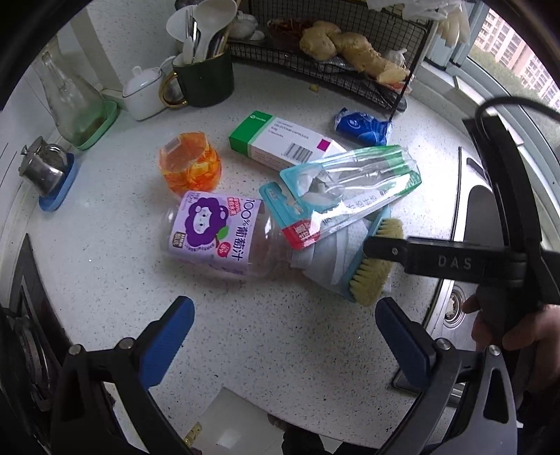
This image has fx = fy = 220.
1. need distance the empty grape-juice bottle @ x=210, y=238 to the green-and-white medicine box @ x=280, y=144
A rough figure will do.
approx. 130 millimetres
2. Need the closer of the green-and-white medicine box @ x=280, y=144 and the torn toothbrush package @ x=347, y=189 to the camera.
the torn toothbrush package
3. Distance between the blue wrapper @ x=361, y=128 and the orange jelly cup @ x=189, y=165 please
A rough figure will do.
approx. 212 millimetres
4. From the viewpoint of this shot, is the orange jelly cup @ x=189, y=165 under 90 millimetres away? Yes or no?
no
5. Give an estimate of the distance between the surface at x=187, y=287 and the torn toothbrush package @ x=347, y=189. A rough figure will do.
approx. 181 millimetres
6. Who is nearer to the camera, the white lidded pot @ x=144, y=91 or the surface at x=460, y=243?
the surface at x=460, y=243
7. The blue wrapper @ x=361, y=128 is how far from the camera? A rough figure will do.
approx. 245 millimetres
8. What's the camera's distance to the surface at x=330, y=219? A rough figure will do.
approx. 172 millimetres
